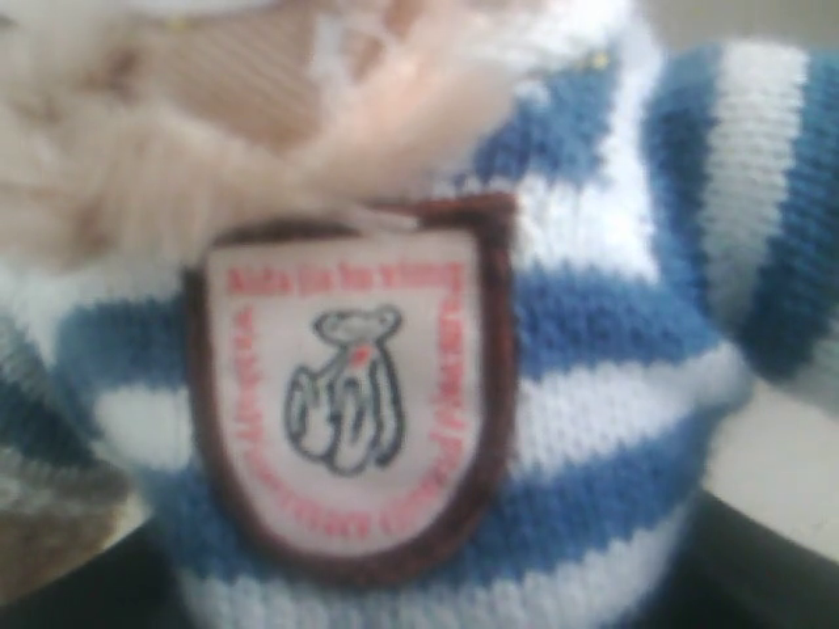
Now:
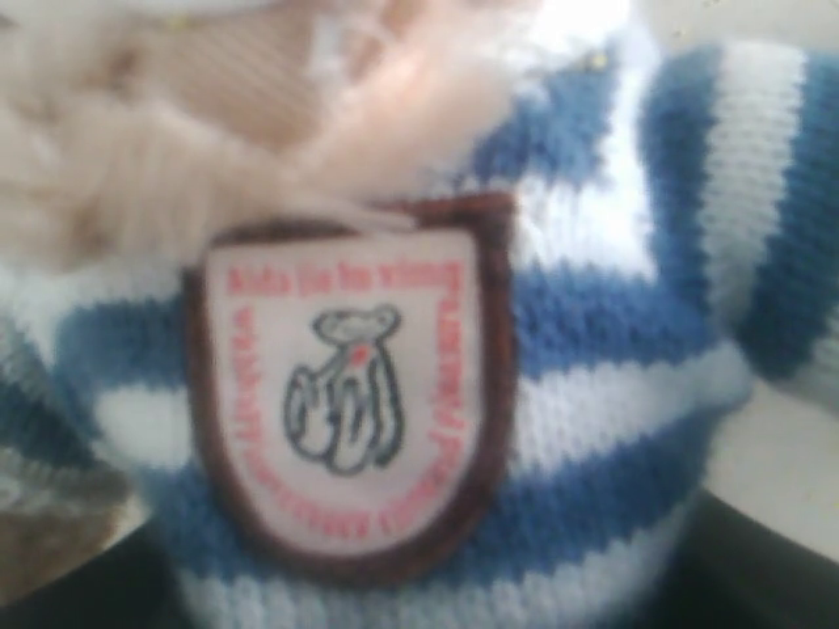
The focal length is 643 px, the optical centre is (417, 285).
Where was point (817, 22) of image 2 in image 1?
out of view
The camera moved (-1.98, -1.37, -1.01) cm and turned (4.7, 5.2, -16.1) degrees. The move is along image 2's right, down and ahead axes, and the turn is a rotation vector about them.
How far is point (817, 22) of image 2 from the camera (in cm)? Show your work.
In image 1: out of view, so can't triangulate
Depth by eye ≈ 18.2 cm
